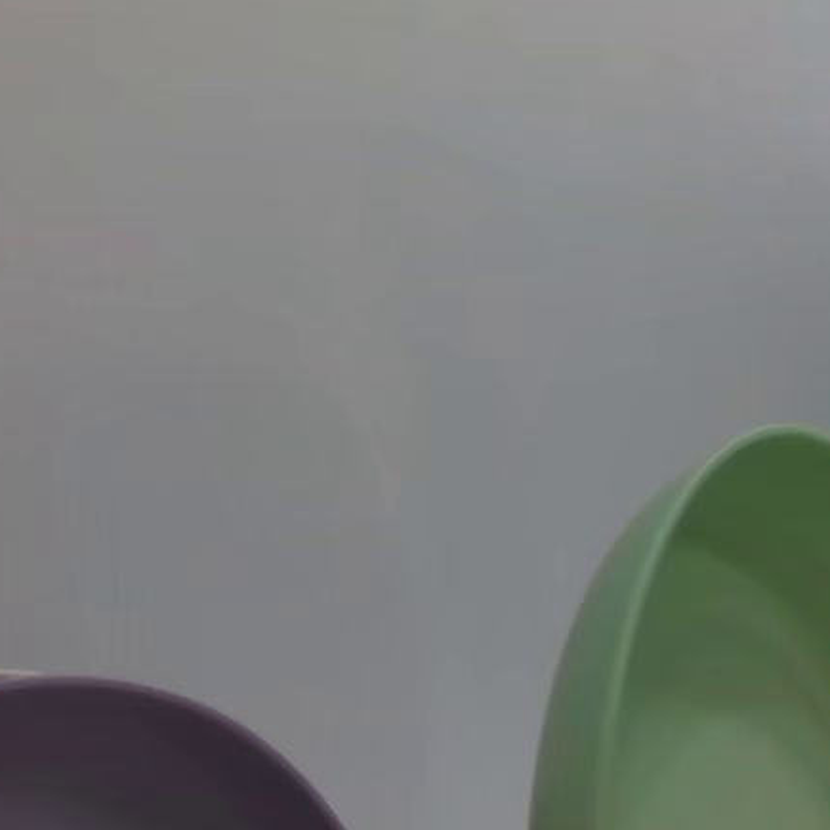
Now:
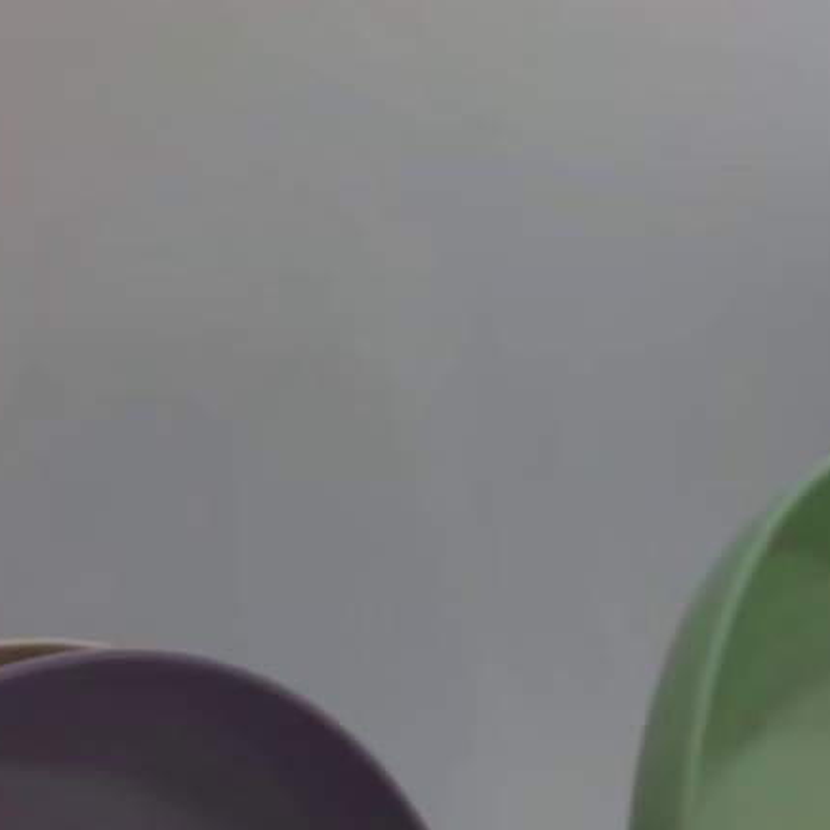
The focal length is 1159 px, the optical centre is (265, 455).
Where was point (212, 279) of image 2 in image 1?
[157, 314]
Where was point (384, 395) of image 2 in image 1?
[331, 420]
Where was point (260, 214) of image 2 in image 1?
[202, 250]
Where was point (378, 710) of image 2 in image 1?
[336, 727]
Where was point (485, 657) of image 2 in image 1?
[440, 671]
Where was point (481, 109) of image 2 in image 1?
[416, 140]
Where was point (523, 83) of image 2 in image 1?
[456, 113]
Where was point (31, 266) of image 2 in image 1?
out of view
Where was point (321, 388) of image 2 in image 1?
[268, 415]
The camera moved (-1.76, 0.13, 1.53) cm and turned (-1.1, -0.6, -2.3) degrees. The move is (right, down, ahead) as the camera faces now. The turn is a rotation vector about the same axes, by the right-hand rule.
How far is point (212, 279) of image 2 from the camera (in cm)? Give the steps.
Match in image 1: (157, 314)
Lens distortion: small
With the camera's turn undone = (157, 314) rotated by (1.1, 0.6, 2.3) degrees = (175, 288)
Shift in x = 175 - 212 = -37 px
Pixels from centre = 175 - 265 = -90 px
Depth = (focal length * move right - pixels from centre * move ahead) / shift = (1159 * (-1.76) - (-90) * 1.53) / (-37) = (-2039.84 - (-137.7)) / (-37) = -1902.14 / (-37) = 51.4 cm
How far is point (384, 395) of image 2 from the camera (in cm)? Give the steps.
Match in image 1: (331, 420)
Lens distortion: small
With the camera's turn undone = (331, 420) rotated by (1.1, 0.6, 2.3) degrees = (345, 401)
Shift in x = 345 - 384 = -39 px
Pixels from centre = 345 - 265 = 80 px
Depth = (focal length * move right - pixels from centre * move ahead) / shift = (1159 * (-1.76) - 80 * 1.53) / (-39) = (-2039.84 - 122.4) / (-39) = -2162.24 / (-39) = 55.4 cm
